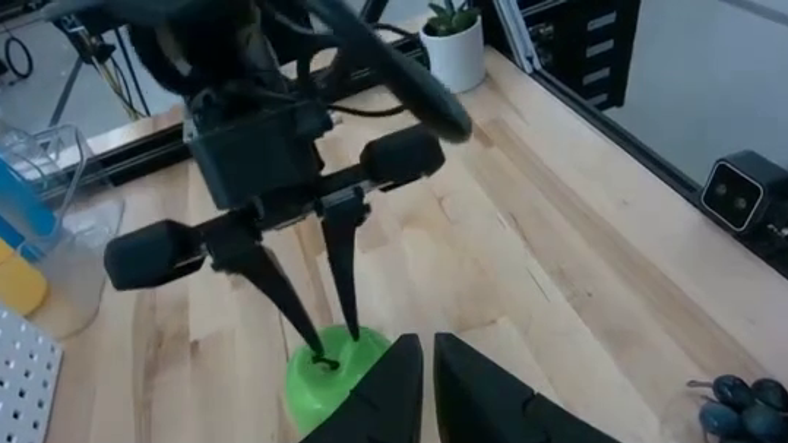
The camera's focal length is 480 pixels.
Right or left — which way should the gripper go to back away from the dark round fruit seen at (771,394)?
left
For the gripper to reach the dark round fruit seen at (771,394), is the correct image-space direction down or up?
down
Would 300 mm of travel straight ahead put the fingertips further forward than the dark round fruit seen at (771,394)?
yep
